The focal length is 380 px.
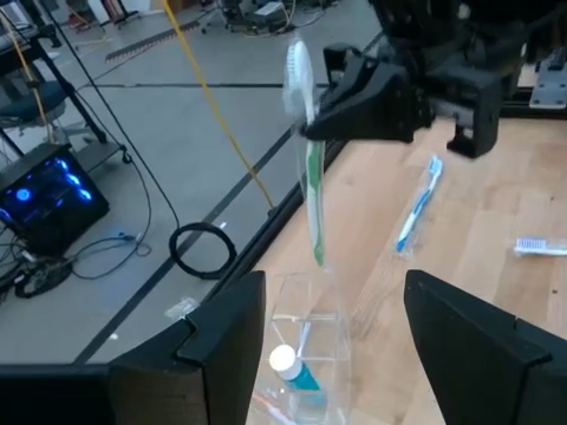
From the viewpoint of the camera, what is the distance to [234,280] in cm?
51.2

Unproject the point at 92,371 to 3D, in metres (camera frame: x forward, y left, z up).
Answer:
(0.036, 0.018, -0.015)

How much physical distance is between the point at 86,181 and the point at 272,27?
288.8cm

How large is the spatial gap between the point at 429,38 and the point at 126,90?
437.5 centimetres

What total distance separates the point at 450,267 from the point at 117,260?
1.929m

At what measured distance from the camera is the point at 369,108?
27.3 cm

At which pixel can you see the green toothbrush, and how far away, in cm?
(312, 155), 29.0 cm

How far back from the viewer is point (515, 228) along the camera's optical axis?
1.494 ft

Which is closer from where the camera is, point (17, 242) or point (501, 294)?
point (501, 294)

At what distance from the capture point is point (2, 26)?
7.224ft

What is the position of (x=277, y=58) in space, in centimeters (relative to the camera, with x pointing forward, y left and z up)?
(361.6, 5.9, 145.2)

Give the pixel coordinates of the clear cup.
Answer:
[307,344]

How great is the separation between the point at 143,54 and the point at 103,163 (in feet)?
8.717

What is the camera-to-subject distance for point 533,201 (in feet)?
1.568

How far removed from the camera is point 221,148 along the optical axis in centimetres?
262.5

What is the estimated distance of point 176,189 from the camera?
2395mm

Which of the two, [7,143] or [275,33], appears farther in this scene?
[275,33]

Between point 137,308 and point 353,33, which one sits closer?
point 137,308

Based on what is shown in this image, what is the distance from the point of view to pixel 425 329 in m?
0.090
